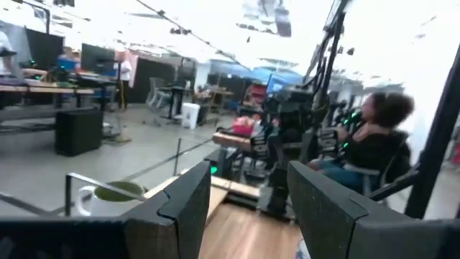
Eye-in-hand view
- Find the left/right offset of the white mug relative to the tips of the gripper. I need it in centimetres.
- Just about 22.8 centimeters to the left.
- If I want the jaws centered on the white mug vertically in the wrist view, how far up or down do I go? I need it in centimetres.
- Go 20.9 centimeters down.
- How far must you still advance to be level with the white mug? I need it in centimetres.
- Roughly 24.9 centimeters.
